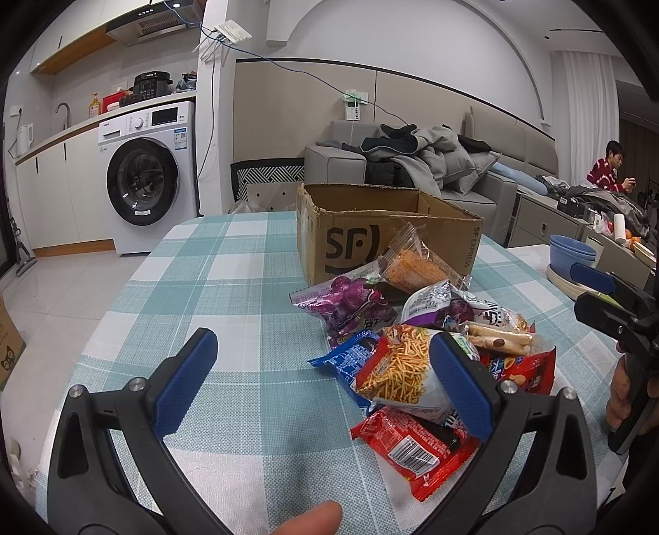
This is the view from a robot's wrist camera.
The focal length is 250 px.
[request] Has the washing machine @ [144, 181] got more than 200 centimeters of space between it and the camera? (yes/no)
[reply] No.
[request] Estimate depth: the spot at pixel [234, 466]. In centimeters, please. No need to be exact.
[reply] That's 12 centimeters.
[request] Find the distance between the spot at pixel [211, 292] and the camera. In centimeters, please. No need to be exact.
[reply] It's roughly 29 centimeters from the lens.
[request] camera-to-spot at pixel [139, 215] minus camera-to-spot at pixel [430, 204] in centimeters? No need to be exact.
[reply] Just about 79 centimeters.
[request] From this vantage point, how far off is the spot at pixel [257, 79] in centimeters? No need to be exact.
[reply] 144 centimeters or so.
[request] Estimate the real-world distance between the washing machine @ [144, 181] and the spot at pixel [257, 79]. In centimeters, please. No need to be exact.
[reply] Around 104 centimeters.
